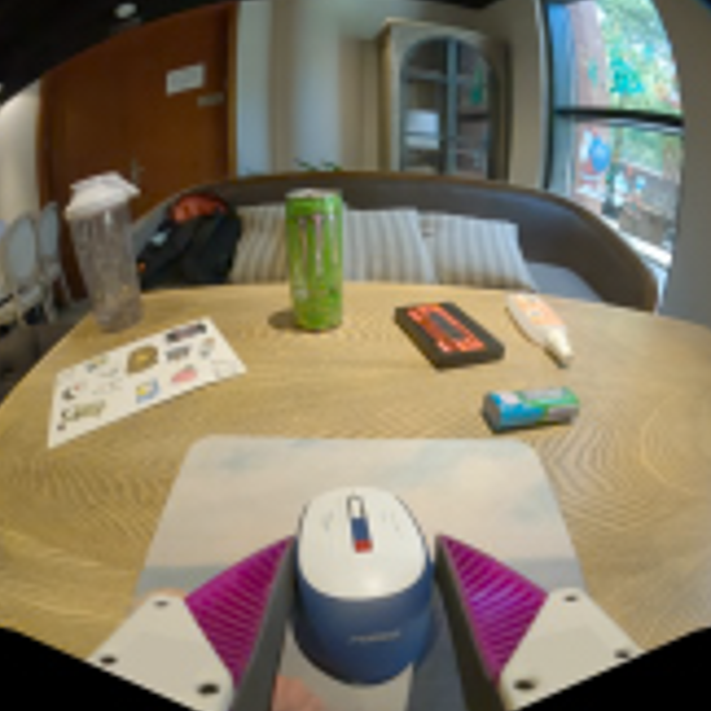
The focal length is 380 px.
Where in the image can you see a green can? column 313, row 261
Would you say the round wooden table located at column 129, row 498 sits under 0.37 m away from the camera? Yes
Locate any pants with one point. I can't find the pants in this picture.
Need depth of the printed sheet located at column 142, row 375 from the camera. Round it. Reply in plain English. About 0.36 m.
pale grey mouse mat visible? Yes
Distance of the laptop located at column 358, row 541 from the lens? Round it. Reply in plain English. I don't see a laptop.
